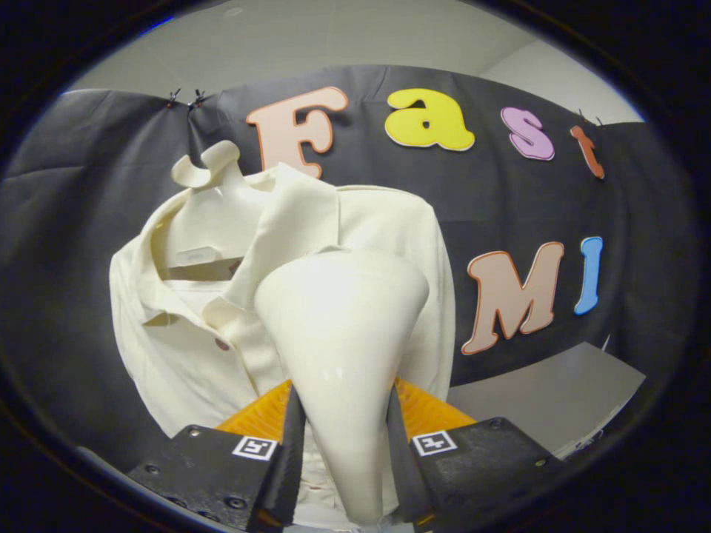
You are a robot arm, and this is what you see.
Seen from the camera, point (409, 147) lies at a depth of 46 centimeters.
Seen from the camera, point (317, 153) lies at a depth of 47 centimeters.
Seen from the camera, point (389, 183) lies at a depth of 47 centimeters.
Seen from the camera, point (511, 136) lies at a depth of 44 centimeters.
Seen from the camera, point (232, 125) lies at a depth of 45 centimeters.
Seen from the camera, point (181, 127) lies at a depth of 44 centimeters.
